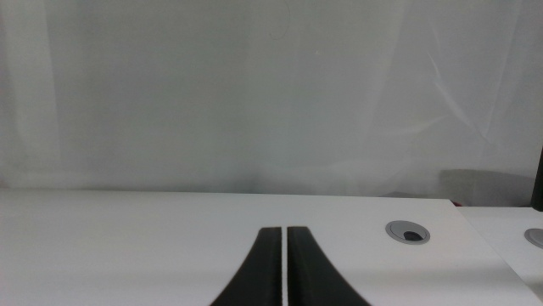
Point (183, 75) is 177 millimeters above the table.
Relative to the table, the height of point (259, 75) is 181 millimeters.
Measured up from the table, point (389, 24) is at 260 millimeters.
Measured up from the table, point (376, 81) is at 177 millimeters.
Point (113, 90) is 152 millimeters above the table.
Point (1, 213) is 0 millimeters above the table.
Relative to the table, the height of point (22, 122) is 101 millimeters.
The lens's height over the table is 280 millimeters.
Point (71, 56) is 197 millimeters above the table.
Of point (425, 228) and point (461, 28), point (461, 28) is higher.
